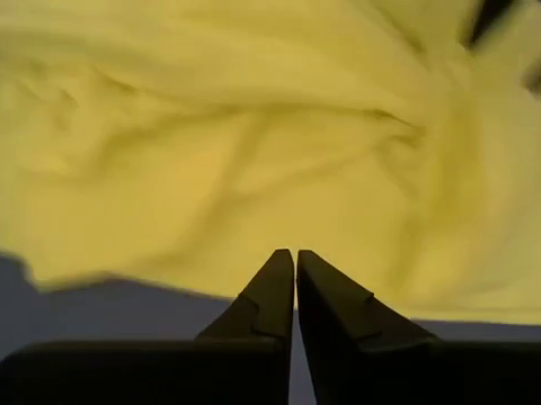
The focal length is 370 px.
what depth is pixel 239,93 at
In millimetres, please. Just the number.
239

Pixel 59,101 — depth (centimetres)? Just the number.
23.8

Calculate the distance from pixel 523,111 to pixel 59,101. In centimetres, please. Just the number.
32.6

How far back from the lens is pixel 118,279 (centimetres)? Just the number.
23.1

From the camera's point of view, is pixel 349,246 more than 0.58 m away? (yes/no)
no

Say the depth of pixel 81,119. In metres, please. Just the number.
0.234

